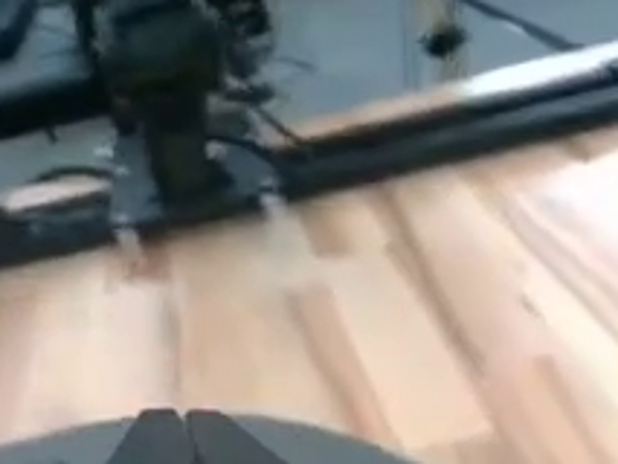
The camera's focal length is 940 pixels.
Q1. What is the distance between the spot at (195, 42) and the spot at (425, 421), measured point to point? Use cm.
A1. 32.6 centimetres

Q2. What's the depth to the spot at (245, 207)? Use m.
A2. 0.691 metres

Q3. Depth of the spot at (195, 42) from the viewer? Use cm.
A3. 65.1 centimetres

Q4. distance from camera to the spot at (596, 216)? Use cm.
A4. 60.7 centimetres

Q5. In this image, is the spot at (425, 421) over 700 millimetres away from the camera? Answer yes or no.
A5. no

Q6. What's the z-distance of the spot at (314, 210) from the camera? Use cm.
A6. 68.5 centimetres

